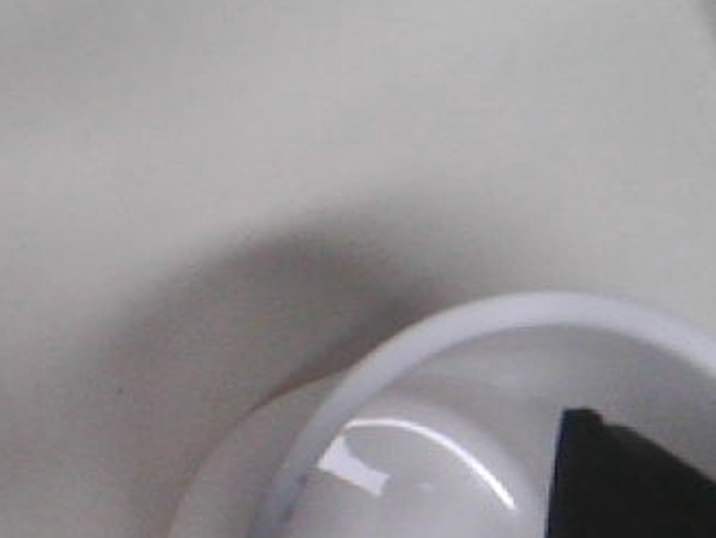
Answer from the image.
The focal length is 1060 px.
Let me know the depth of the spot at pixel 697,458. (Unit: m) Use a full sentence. The camera is separated from the spot at pixel 697,458 by 0.175 m.
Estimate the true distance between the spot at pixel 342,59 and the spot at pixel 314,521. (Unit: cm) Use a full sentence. In the real scene, the spot at pixel 342,59 and the spot at pixel 314,521 are separated by 10.0 cm, point to point.
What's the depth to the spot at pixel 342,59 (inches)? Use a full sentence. The distance from the camera to the spot at pixel 342,59 is 9.3 in.
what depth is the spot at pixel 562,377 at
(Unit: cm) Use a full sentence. The spot at pixel 562,377 is at a depth of 18.7 cm.
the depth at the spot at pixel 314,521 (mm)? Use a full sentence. The camera sees the spot at pixel 314,521 at a depth of 218 mm.
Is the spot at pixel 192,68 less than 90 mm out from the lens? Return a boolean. False
